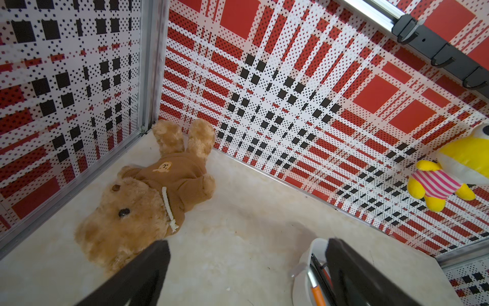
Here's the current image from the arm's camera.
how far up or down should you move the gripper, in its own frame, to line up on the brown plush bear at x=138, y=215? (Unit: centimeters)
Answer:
down by 10.5 centimeters
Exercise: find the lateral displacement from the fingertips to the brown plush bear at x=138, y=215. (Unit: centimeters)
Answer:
left by 15.9 centimeters
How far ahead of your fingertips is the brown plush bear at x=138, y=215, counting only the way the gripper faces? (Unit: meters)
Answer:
~0.123 meters
